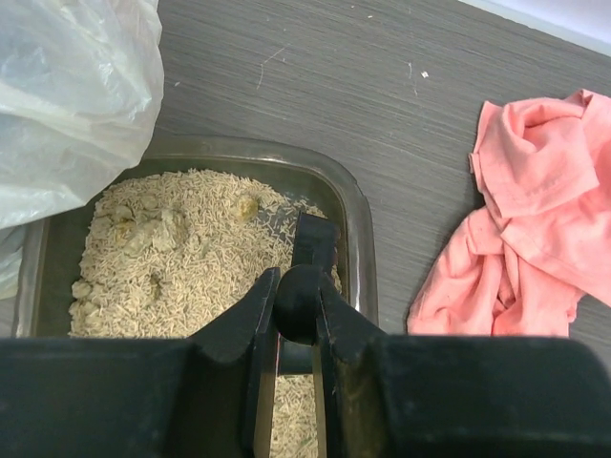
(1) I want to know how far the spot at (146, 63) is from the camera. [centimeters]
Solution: 13.5 centimeters
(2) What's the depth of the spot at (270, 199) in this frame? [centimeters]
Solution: 35.6 centimeters
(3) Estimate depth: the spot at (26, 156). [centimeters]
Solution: 13.1 centimeters
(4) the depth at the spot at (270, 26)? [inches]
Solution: 15.4 inches
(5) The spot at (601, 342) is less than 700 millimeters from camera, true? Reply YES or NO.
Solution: YES
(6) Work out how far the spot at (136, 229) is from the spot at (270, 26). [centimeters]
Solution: 25.1 centimeters
